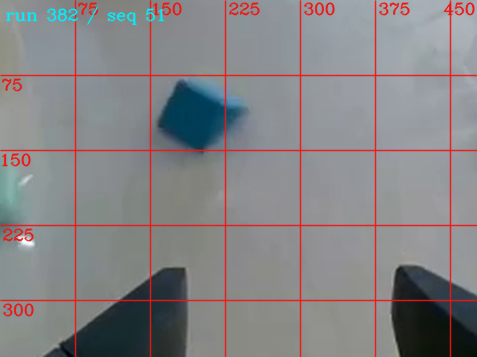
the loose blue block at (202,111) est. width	1.3 inches
